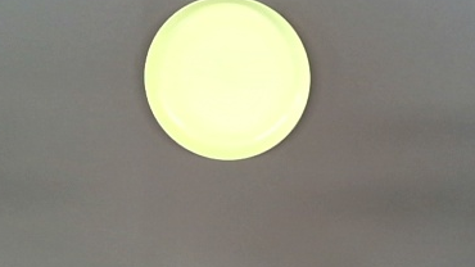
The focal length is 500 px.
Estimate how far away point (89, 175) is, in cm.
60.3
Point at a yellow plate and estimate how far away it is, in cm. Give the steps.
Location: (226, 63)
Edges: (169, 19), (286, 136)
Span in pixels = sqrt((286 - 169)^2 + (136 - 19)^2) = 165 px
Actual span ≈ 18.5 cm
Depth = focal length * actual span / span in pixels = 500 * 18.5 / 165 = 56.1 cm
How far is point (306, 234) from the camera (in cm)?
63.0
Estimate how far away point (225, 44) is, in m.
0.554
